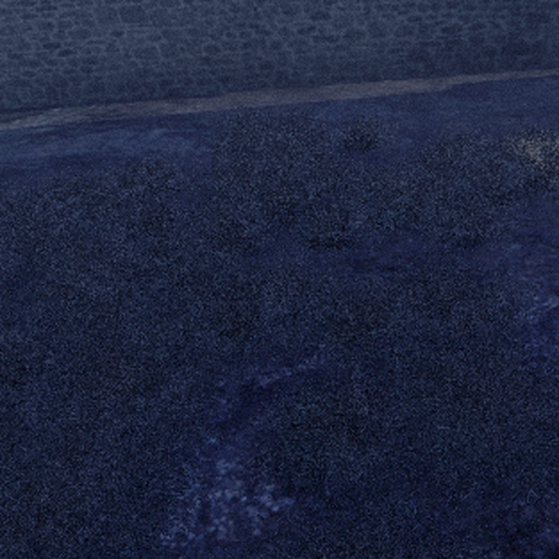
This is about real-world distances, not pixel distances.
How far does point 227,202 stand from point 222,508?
3961 mm

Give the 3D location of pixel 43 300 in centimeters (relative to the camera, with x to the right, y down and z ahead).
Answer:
(-215, 20, 601)

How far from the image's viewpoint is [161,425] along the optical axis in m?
4.25

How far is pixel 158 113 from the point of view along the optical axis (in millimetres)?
11305

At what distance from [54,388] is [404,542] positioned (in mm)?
3109

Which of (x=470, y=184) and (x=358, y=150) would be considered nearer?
(x=470, y=184)

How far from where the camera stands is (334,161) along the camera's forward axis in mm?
7514

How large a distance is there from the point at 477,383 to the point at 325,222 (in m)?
3.08

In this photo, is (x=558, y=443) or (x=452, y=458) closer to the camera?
(x=558, y=443)

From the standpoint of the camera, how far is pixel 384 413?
386cm

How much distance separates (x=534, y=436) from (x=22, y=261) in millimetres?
5540

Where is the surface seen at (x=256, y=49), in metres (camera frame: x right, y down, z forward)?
(-0.35, -4.42, 11.26)

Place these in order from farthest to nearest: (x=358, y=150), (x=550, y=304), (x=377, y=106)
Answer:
(x=377, y=106), (x=358, y=150), (x=550, y=304)

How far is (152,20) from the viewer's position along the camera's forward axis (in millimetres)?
11289

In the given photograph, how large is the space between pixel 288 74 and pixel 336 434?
8922 mm

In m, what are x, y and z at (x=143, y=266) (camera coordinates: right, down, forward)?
(-1.32, -0.13, 6.30)

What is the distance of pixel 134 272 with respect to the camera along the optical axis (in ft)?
20.3

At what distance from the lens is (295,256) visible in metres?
6.18

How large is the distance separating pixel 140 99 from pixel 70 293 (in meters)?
7.23

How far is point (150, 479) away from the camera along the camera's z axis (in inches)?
164

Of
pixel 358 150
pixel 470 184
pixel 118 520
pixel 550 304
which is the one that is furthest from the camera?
pixel 358 150

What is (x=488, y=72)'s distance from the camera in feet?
35.2
